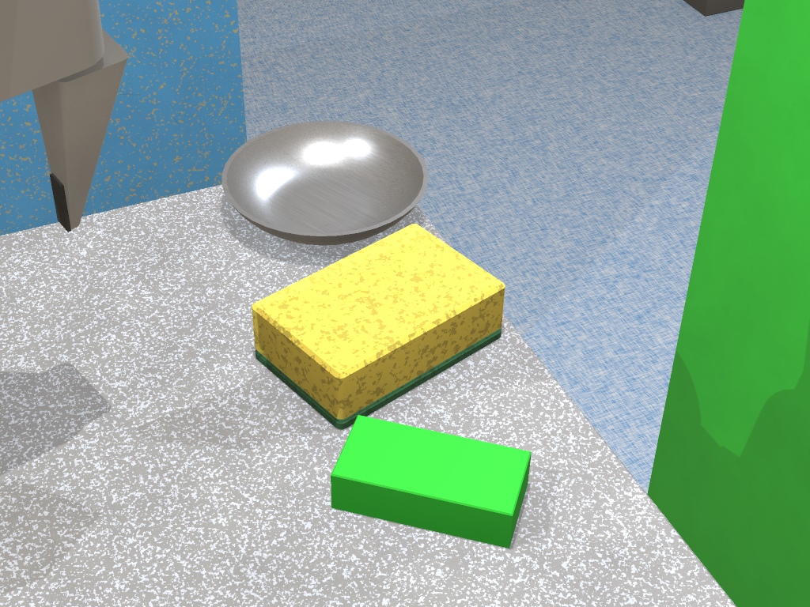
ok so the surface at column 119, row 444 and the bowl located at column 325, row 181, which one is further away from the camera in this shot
the bowl located at column 325, row 181
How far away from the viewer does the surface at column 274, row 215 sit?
0.789m
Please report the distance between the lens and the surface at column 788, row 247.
0.959m
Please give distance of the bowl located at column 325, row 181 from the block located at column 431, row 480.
0.279m
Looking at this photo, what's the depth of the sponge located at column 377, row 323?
0.660m
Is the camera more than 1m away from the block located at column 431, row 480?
nope
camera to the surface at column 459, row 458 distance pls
0.608m
